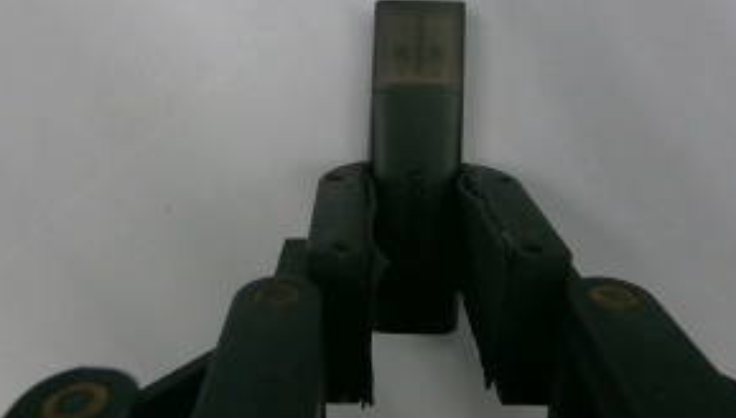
Pixel <584, 225> to pixel <24, 365>, how far?
Options: 20.1 centimeters | 12.4 centimeters
Answer: 12.4 centimeters
Find the distance between pixel <339, 95> and the camera.
Options: 5.9 centimeters | 10.8 centimeters
Answer: 10.8 centimeters
Range to pixel <24, 365>?
Options: 2.7 centimeters | 5.8 centimeters | 12.5 centimeters | 27.0 centimeters
Answer: 12.5 centimeters
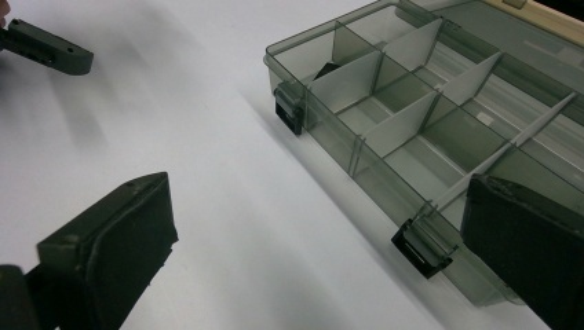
Pixel <199, 167> to pixel <441, 74>, how far?
Options: 20.8 centimeters | 14.0 centimeters
Answer: 20.8 centimeters
Find the distance between pixel <203, 117> and the camera.
Options: 5.7 centimeters | 11.3 centimeters | 22.6 centimeters | 2.8 centimeters
Answer: 22.6 centimeters
Range to pixel <199, 167>?
Options: 39.0 centimeters | 146.8 centimeters | 75.7 centimeters | 20.1 centimeters
Answer: 20.1 centimeters
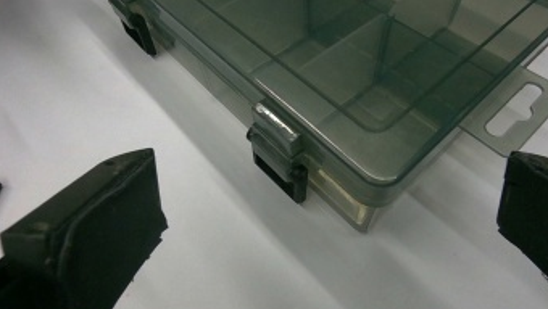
Pixel <145, 116> to pixel <456, 29>, how far?
Options: 17.2 centimeters | 33.8 centimeters
Answer: 17.2 centimeters
Find the distance between pixel <408, 131> and the camera.
Options: 47.8 centimeters | 4.8 centimeters | 10.3 centimeters | 22.2 centimeters
Answer: 10.3 centimeters
Range to pixel <456, 29>?
Options: 18.6 centimeters | 40.6 centimeters
Answer: 18.6 centimeters
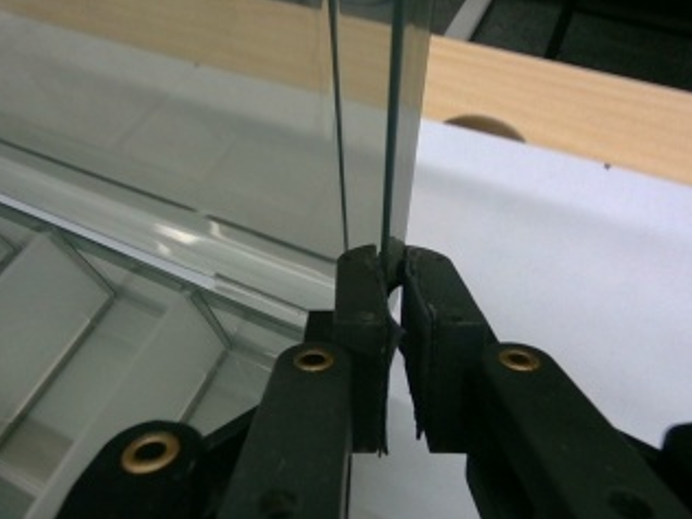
Pixel <395, 447> to pixel <669, 27>, how far?
Options: 233.8 centimeters | 160.4 centimeters
Answer: 160.4 centimeters
Find the distance between pixel <79, 320> and the camera.
Options: 30.3 centimeters | 16.0 centimeters
Answer: 16.0 centimeters
Range to pixel <640, 86>?
Options: 54.8 centimeters | 115.2 centimeters | 12.4 centimeters | 26.0 centimeters
Answer: 26.0 centimeters
